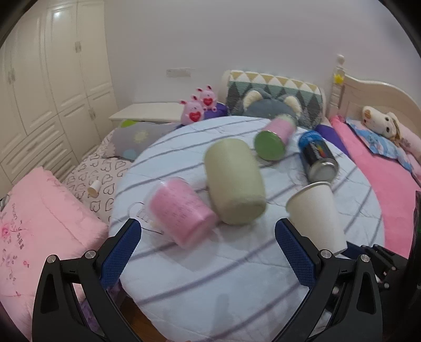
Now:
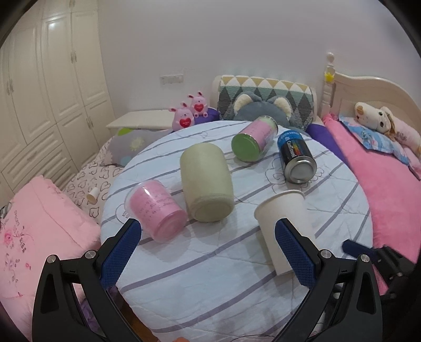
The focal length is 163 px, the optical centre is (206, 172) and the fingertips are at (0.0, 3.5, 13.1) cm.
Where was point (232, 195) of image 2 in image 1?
[265, 196]
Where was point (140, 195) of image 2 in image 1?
[163, 195]
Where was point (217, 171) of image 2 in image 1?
[249, 170]
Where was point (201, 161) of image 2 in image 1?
[231, 159]
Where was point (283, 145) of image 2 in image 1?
[306, 145]
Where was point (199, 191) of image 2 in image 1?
[233, 192]
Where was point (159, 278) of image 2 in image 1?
[186, 289]
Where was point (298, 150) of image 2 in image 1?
[323, 152]
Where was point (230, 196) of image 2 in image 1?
[264, 197]
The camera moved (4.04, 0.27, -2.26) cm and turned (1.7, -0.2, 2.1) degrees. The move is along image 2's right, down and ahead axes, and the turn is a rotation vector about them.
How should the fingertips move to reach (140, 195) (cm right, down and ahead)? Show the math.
Same point in image 1: (163, 195)
Lens distortion: too large to triangulate
Estimated depth ~ 19.7 cm
Right of the camera ~ -8.6 cm
Down from the camera ~ 2.9 cm
Offset = (right, down, depth) - fingertips = (-8.6, 2.9, 19.7) - (0.0, 3.5, 13.1) = (-8.6, -0.6, 6.6) cm
Between the fingers? no
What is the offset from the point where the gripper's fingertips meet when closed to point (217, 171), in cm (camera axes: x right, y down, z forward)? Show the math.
Same point in image 1: (249, 170)
Lens distortion: small
Corrected for the turn = (249, 170) rotated by (-1.7, 0.2, -2.1) degrees = (250, 173)
Shift in x = 250 - 217 = 33 px
Pixels from centre = 250 - 206 = 44 px
Depth = (focal length * move right - pixels from centre * move ahead) / shift = (163 * 4.04 - 44 * (-2.26)) / 33 = (658.52 - (-99.44)) / 33 = 757.96 / 33 = 23.0 cm
Right of the camera = (x - centre x) * depth / focal length = (217 - 206) * 23.0 / 163 = 1.6 cm
Down from the camera = (y - centre y) * depth / focal length = (171 - 172) * 23.0 / 163 = -0.1 cm
Offset = (right, down, depth) - fingertips = (1.6, -0.1, 23.0) - (0.0, 3.5, 13.1) = (1.6, -3.6, 9.9) cm
Between the fingers? no
